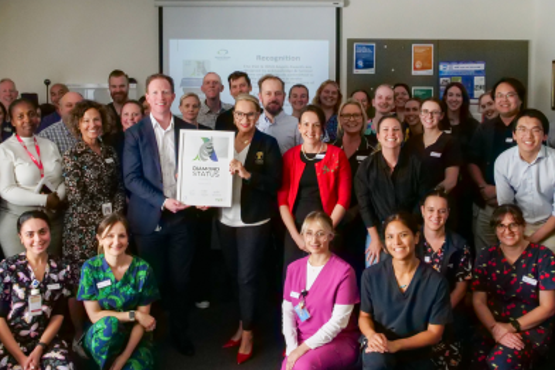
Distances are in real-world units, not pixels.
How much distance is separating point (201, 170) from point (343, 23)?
3868 millimetres

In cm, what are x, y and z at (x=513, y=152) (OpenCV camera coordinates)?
(143, -20, 366)

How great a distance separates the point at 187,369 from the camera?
3.50 metres

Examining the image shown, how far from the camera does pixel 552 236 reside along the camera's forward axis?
3.56 m

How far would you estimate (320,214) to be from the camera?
10.4 ft

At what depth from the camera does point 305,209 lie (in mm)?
3549

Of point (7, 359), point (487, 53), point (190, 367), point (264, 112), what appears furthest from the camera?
point (487, 53)

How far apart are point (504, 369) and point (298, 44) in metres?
4.56

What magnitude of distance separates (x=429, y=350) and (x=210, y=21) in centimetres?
485

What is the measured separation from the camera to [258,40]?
6.74 metres

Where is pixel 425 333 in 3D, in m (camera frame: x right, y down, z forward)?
(0.70, 0.70, 2.86)

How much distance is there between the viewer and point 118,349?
3117mm

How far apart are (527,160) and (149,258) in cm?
233

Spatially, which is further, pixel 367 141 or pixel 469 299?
pixel 367 141

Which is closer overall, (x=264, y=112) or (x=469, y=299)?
(x=469, y=299)

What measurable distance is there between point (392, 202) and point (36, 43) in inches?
196

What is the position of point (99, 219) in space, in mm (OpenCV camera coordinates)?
(-1054, 201, 3565)

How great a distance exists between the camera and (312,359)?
3008 mm

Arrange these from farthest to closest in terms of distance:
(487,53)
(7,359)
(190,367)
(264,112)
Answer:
(487,53)
(264,112)
(190,367)
(7,359)

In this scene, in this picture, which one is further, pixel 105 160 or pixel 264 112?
pixel 264 112

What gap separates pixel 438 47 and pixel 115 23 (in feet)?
11.9

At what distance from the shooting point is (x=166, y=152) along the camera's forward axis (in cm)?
358

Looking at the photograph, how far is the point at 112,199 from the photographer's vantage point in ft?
12.0
